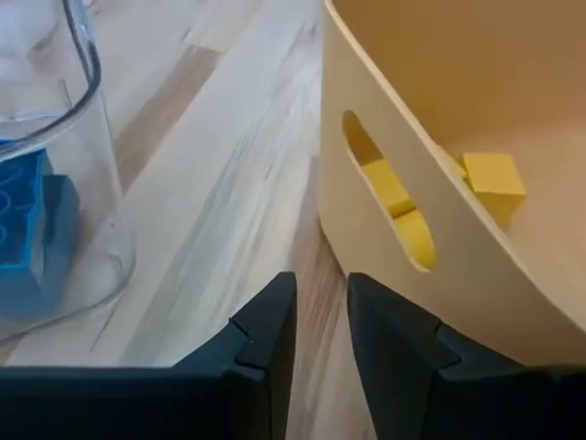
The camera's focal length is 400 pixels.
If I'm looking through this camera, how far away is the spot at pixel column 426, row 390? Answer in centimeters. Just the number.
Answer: 5.9
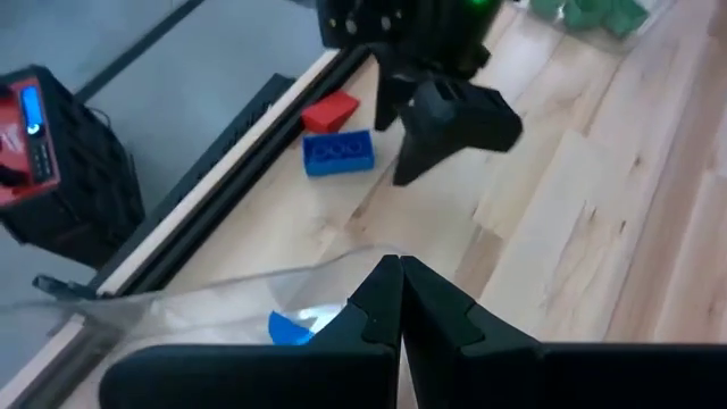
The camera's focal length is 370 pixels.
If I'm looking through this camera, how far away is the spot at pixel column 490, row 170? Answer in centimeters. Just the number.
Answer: 35.4
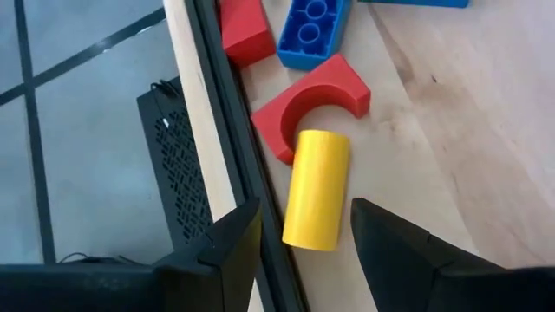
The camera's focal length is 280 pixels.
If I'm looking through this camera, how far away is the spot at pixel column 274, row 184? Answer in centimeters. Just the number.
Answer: 17.6
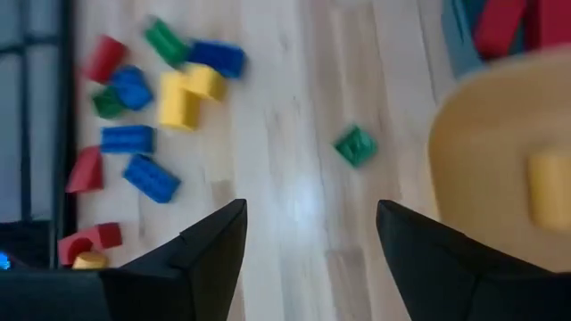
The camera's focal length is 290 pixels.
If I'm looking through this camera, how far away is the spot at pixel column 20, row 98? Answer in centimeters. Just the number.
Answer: 162.2
